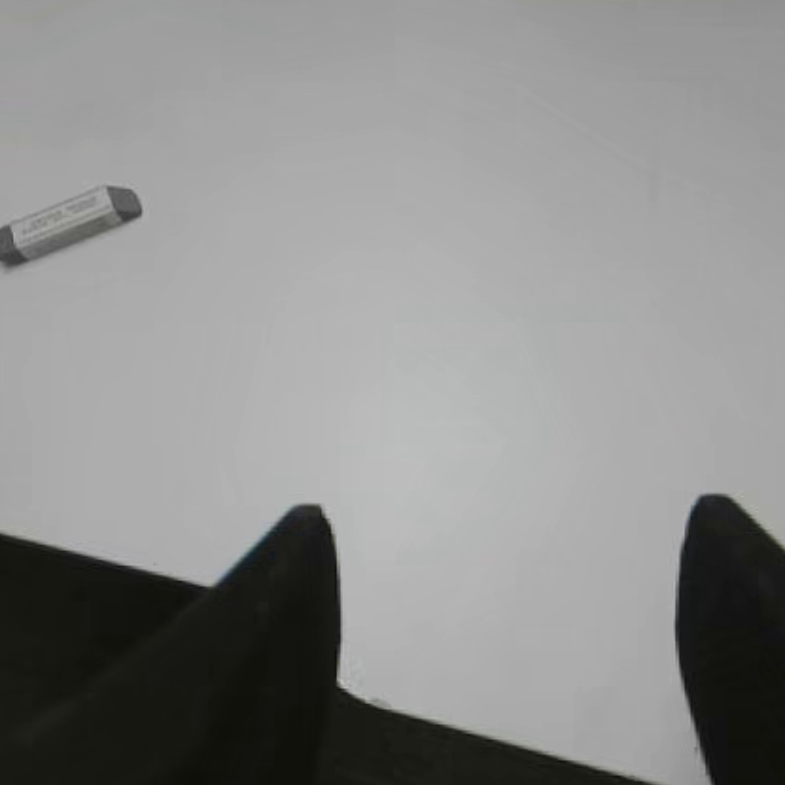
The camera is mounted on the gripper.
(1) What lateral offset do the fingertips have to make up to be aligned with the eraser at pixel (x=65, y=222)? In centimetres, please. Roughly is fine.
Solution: left by 19
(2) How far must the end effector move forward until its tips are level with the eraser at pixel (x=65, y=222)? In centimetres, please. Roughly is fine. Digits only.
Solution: 31
